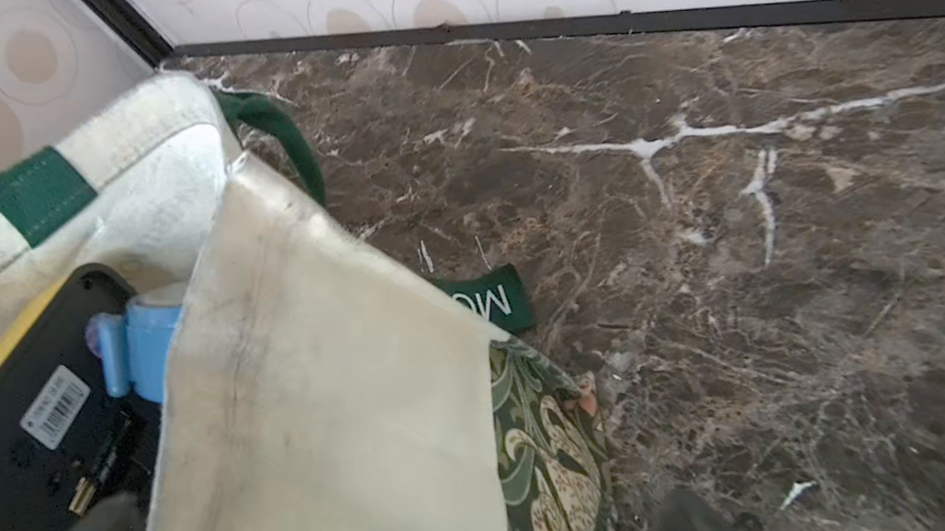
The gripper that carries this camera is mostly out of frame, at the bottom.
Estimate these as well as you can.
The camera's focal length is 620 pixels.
1. State the lateral offset of the canvas bag seen at x=439, y=426 with respect to the gripper tips. Reply in plain English.
Measured left/right from the fingertips, the canvas bag seen at x=439, y=426 sits 1.5 centimetres right.
